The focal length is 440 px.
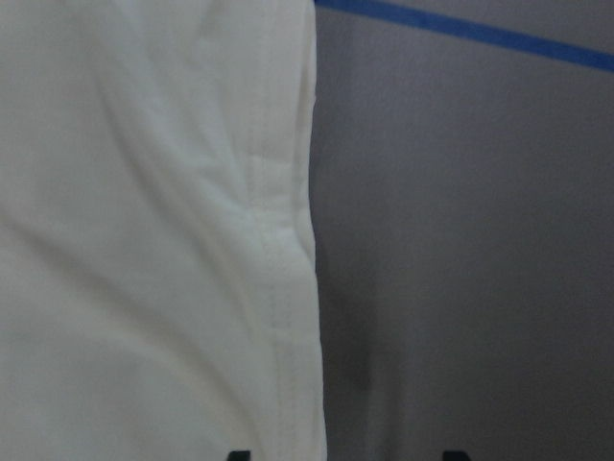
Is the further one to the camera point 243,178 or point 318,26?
point 318,26

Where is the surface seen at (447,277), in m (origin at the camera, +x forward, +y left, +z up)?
(0.211, -0.066, -0.023)

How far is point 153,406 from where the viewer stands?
183 mm

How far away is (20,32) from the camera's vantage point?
18.3 centimetres

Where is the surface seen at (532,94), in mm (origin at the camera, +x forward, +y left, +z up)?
(228, -116, 69)

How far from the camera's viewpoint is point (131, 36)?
0.19 metres

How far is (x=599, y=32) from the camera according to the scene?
23.8cm

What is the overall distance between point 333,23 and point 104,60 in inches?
4.25

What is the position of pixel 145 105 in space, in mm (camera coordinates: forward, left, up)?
(189, 69, 53)

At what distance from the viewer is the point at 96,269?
179mm

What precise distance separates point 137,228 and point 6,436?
0.300 ft

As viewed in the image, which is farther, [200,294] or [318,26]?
[318,26]

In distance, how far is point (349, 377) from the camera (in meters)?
0.20

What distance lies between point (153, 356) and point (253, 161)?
93 mm

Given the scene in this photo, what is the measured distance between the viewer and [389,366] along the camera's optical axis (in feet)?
0.66

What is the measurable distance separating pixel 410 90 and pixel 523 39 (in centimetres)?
7.0

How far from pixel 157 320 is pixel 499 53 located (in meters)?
0.21

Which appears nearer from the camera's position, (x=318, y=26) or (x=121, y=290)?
(x=121, y=290)

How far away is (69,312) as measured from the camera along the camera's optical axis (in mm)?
174

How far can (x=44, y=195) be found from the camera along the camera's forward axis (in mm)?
179

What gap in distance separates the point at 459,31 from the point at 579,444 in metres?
0.21
